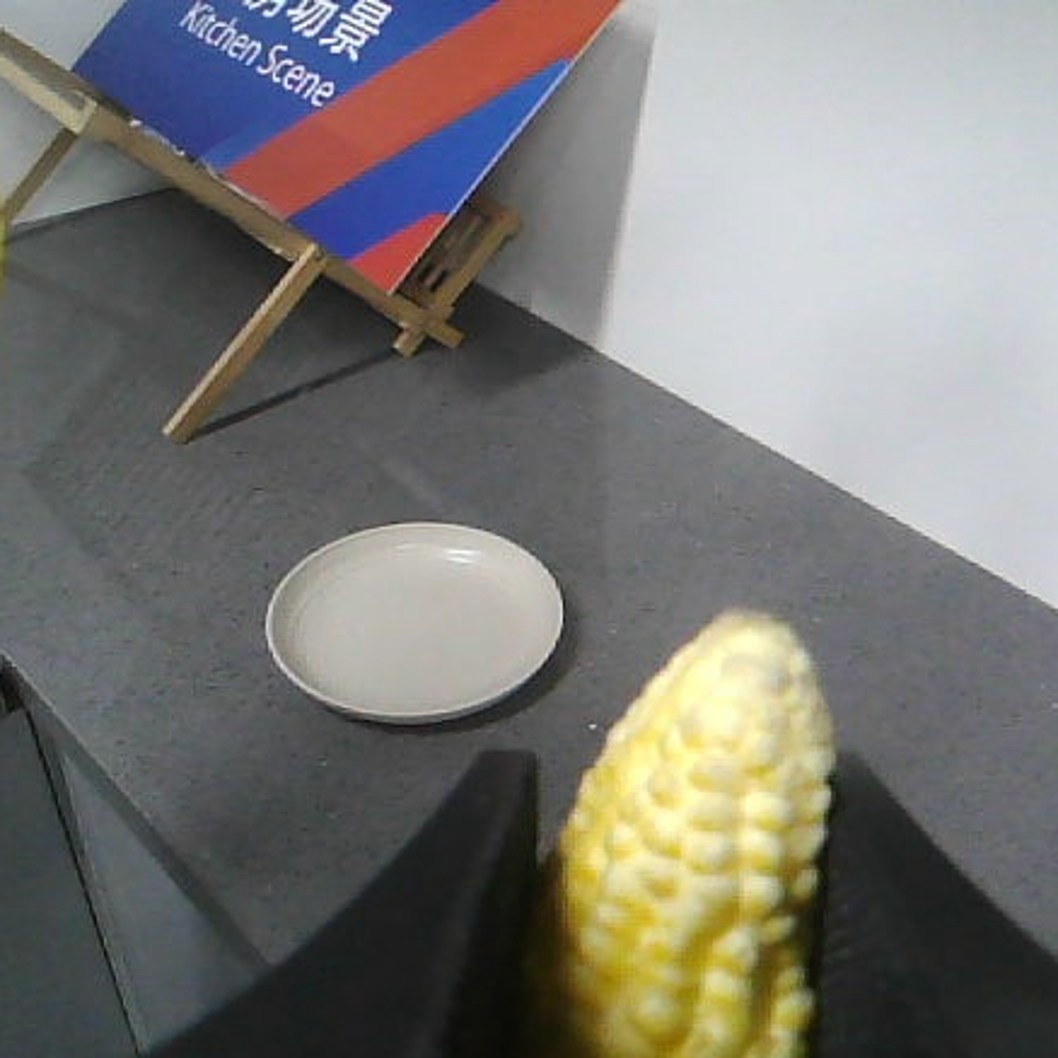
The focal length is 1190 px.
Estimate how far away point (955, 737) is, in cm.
75.9
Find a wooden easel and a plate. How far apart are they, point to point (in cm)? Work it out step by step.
Wooden easel: at (419, 307), depth ≈ 109.0 cm
Plate: at (409, 621), depth ≈ 80.2 cm
Gap across the image ≈ 27.5 cm
Depth gap = 109.0 − 80.2 = 28.8 cm
Distance = √(gap across the image² + depth gap²) = √(27.5² + 28.8²) = 39.8 cm
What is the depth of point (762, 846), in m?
0.093
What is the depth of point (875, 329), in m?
0.914
